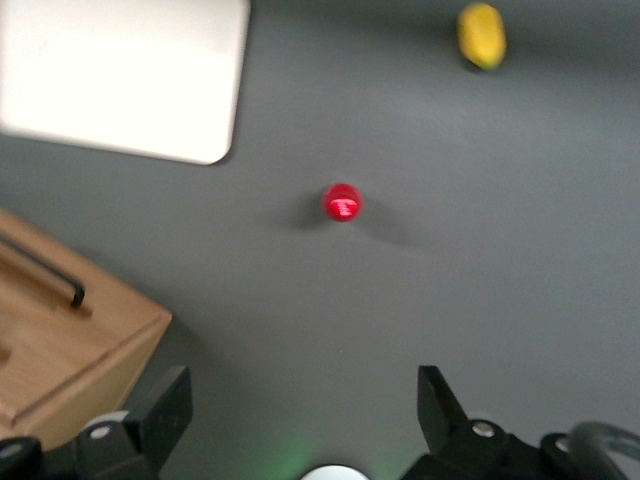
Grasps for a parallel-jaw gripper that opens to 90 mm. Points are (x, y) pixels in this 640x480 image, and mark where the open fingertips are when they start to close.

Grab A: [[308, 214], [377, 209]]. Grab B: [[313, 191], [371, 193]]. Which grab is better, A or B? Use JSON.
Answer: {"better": "A", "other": "slips"}

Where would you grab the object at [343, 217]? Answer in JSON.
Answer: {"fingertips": [[341, 226], [342, 184]]}

